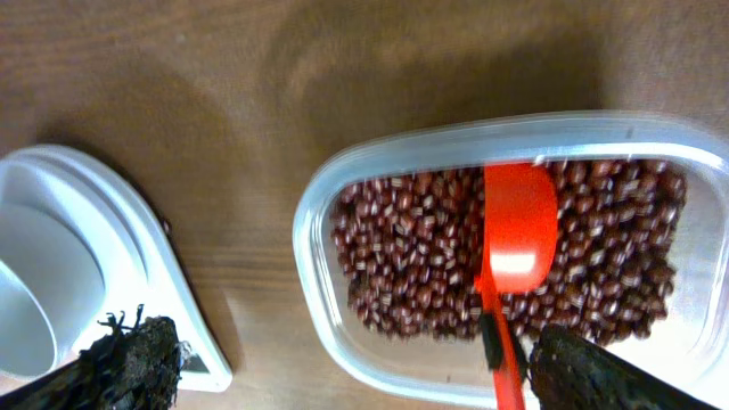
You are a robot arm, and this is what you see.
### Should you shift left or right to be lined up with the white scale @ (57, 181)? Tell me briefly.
Left, I think.

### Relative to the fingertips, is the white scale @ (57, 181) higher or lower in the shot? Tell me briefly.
In the shot, the white scale @ (57, 181) appears higher than the fingertips.

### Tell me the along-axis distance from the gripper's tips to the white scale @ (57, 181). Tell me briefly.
Approximately 5.6 inches.

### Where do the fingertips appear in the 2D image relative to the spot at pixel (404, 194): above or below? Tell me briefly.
The fingertips appear below the spot at pixel (404, 194) in the 2D image.

